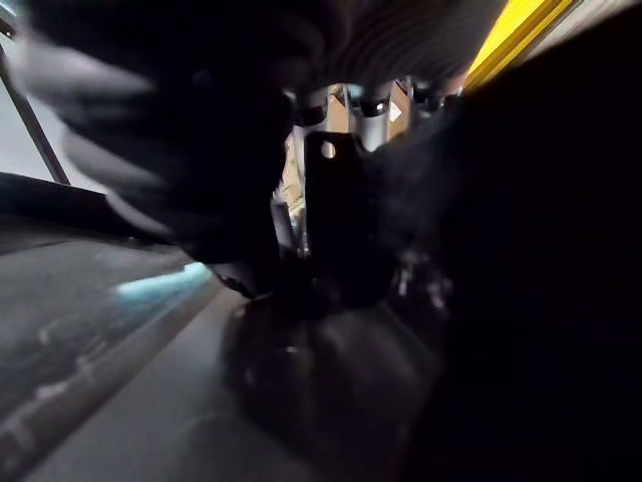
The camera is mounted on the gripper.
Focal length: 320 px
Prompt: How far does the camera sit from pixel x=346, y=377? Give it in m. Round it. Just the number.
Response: 0.07

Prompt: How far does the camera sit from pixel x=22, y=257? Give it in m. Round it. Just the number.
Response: 0.15

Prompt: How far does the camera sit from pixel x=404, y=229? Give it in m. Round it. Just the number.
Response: 0.07

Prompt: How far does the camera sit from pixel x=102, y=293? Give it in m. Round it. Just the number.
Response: 0.12

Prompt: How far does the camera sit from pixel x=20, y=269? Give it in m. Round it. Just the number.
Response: 0.14

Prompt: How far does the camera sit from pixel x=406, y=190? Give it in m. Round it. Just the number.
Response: 0.06

